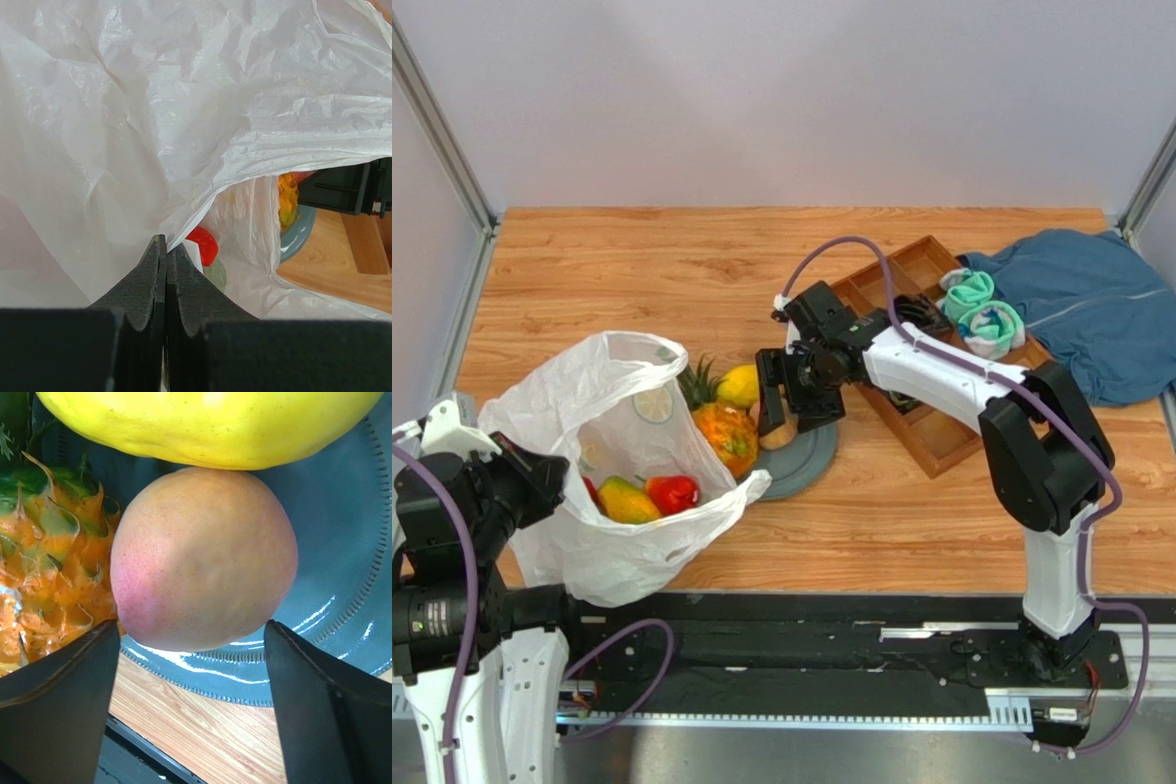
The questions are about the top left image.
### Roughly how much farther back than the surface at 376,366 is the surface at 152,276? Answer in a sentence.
It's 2.6 inches farther away.

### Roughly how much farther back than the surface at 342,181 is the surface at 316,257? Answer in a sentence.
It's 6.2 inches farther away.

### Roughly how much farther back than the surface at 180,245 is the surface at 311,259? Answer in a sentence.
It's 15.2 inches farther away.

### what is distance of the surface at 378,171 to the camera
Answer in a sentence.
That's 13.9 inches.

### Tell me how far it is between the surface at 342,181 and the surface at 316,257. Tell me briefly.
About 7.5 inches.

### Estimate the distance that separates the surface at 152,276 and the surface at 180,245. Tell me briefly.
~1.4 inches

